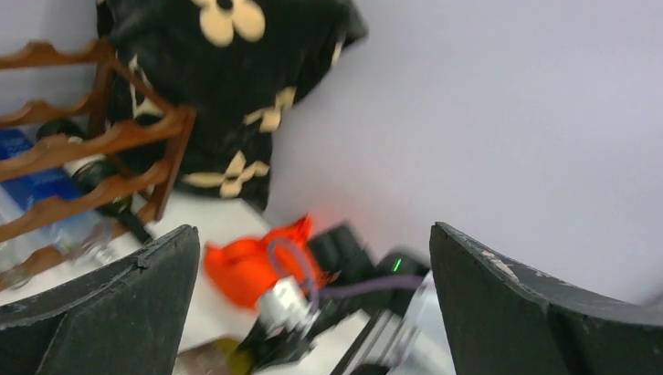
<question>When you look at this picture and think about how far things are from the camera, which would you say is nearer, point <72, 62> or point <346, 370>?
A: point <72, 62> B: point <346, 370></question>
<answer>A</answer>
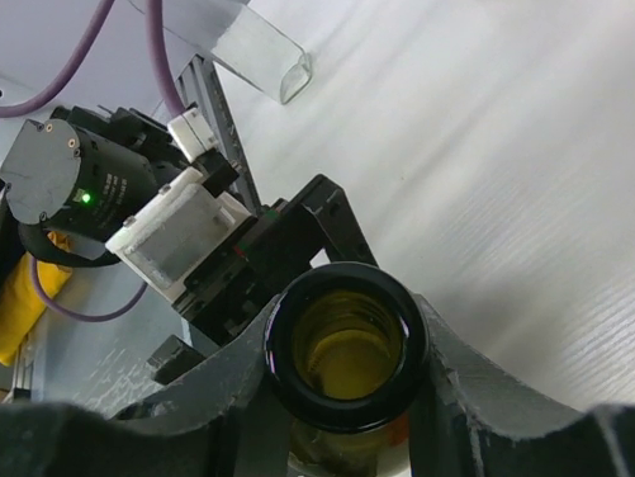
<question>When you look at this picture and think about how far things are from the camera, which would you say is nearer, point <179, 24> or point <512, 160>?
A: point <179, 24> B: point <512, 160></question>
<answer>B</answer>
